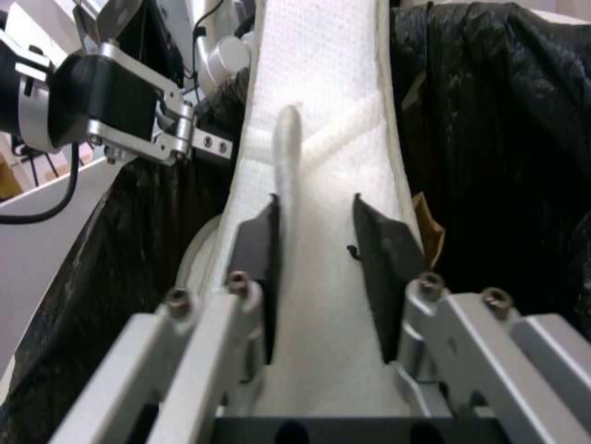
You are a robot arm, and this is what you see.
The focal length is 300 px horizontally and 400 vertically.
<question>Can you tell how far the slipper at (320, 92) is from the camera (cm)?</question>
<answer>It's roughly 17.7 cm from the lens.</answer>
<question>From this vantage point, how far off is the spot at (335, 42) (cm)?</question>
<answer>Around 18.2 cm.</answer>
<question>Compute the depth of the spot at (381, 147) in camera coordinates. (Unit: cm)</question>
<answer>The spot at (381, 147) sits about 16.6 cm away.</answer>
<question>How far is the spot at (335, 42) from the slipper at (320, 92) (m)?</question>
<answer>0.026 m</answer>
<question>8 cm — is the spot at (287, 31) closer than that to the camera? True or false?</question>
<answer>false</answer>
